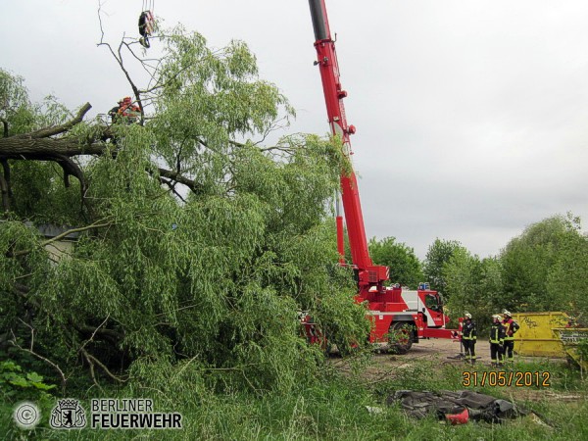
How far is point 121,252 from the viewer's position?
267 inches

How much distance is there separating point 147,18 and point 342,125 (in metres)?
5.38

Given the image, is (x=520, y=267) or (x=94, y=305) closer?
(x=94, y=305)

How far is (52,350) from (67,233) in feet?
6.25

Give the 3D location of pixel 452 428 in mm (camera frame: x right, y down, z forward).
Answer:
(1968, 2590, 6344)

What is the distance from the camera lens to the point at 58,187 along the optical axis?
10008 mm

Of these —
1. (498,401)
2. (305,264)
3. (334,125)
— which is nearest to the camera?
(498,401)

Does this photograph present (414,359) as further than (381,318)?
No

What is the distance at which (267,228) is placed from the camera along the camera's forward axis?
892 cm

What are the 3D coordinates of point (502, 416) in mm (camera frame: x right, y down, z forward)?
(2867, 2706, 7023)

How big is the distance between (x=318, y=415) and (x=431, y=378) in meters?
3.41

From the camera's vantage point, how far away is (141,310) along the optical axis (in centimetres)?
714

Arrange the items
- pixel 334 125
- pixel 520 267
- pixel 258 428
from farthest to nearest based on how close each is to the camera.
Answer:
pixel 520 267, pixel 334 125, pixel 258 428

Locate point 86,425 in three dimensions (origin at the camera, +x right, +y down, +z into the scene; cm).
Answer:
(-223, 221, 548)

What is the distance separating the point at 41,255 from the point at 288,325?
3552 mm

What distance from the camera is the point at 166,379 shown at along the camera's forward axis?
6531mm

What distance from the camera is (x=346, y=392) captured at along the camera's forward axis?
7.52 metres

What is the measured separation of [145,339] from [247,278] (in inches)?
67.5

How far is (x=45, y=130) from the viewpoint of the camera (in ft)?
28.4

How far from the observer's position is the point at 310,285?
8766 mm

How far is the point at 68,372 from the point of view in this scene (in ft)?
24.8

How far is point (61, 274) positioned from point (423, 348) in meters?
13.4

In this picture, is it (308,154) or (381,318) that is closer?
(308,154)
